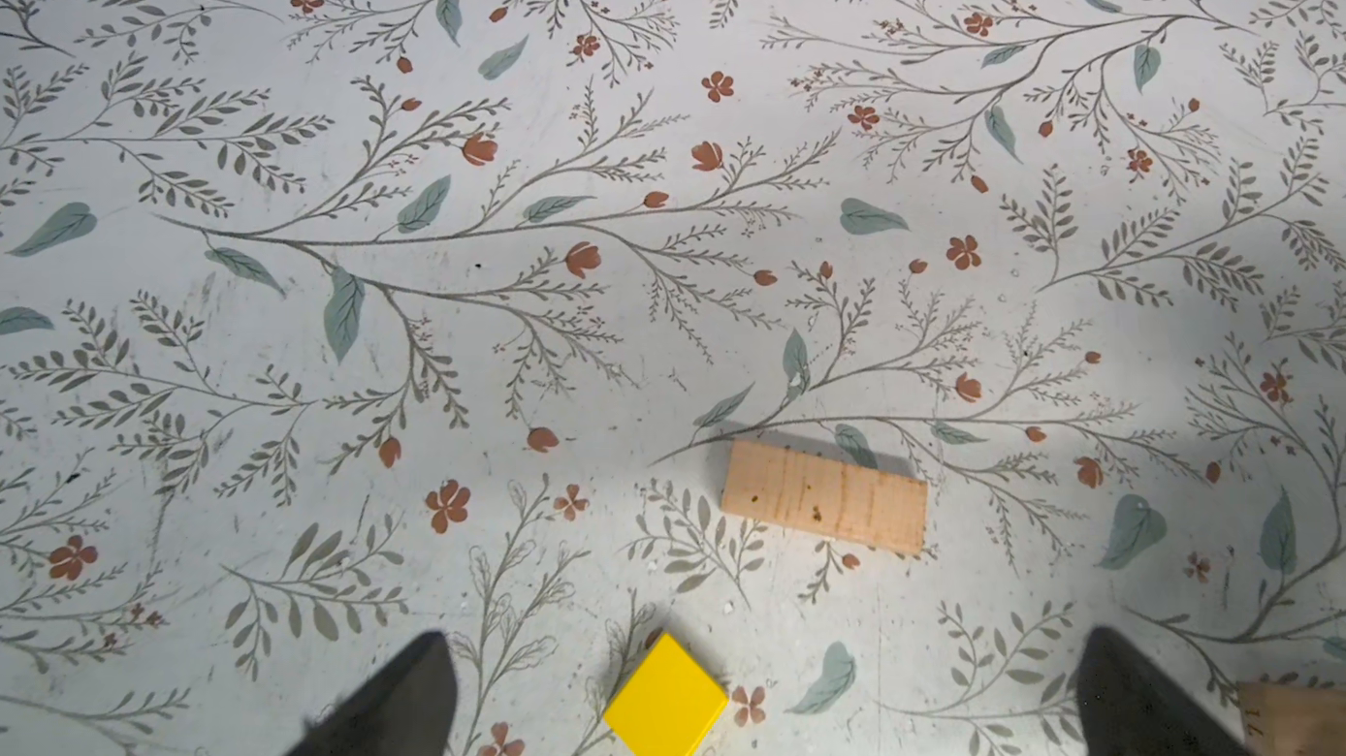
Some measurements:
From the image, the width of the small yellow cube is estimated at 3.0 cm.
From the viewpoint of this photo, the small yellow cube is 21.3 cm away.
